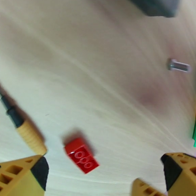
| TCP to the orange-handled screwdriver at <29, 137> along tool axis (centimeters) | 5.6 |
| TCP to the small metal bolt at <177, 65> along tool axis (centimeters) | 18.7 |
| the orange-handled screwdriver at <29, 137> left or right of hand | left |
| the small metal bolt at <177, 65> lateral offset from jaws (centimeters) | 14.1 to the right |
